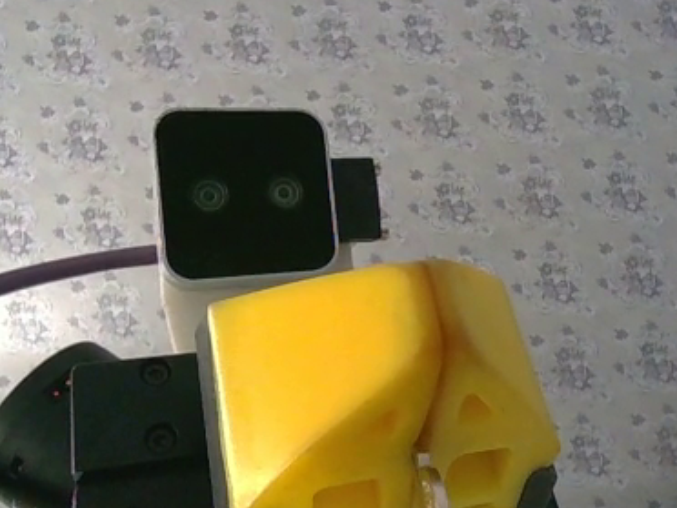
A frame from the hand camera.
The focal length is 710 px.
**Determine whether the metal key at (434, 483) is positioned at a distance of less than 6.5 centimetres from the camera.
A) No B) Yes**
A) No

**Can you tell how far the point at (384, 166) is from the camera?
A) 152 centimetres B) 71 centimetres**
B) 71 centimetres

**Give me the range from the camera to the point at (277, 19).
A) 37 centimetres B) 73 centimetres C) 18 centimetres D) 147 centimetres**
B) 73 centimetres

**What's the depth to the point at (244, 441)?
A) 10 centimetres B) 37 centimetres C) 19 centimetres**
A) 10 centimetres

